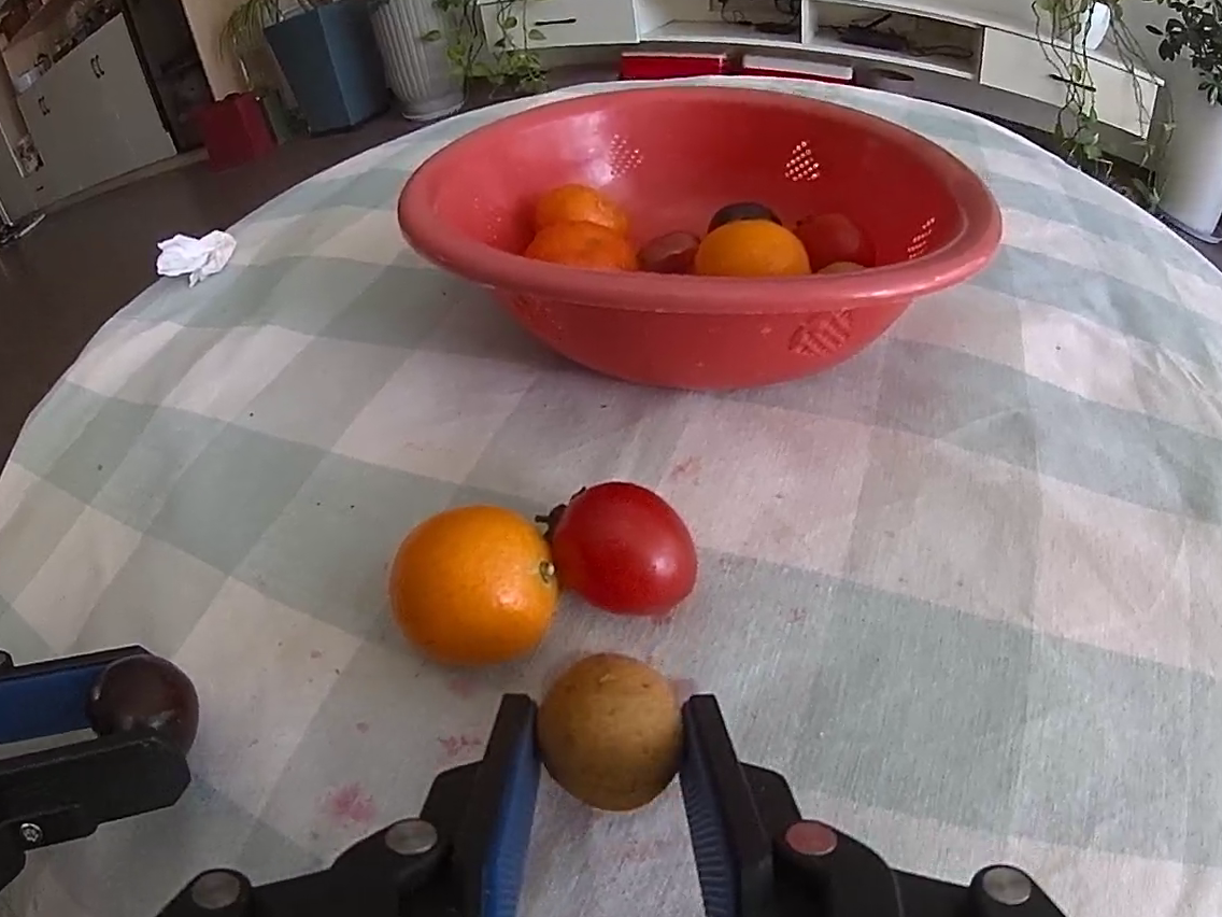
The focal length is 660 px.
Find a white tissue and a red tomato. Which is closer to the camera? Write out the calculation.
White tissue: pixel (194, 259), depth ≈ 29.2 cm
Red tomato: pixel (624, 551), depth ≈ 13.8 cm
Comparison: 13.8 < 29.2
Closer to the camera: red tomato
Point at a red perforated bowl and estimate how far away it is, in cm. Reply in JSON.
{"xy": [671, 153], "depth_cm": 25.5}
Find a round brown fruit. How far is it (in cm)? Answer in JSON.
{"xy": [606, 716], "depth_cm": 10.9}
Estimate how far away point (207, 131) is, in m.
1.973
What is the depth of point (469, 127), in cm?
39.0
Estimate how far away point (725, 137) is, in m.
0.247
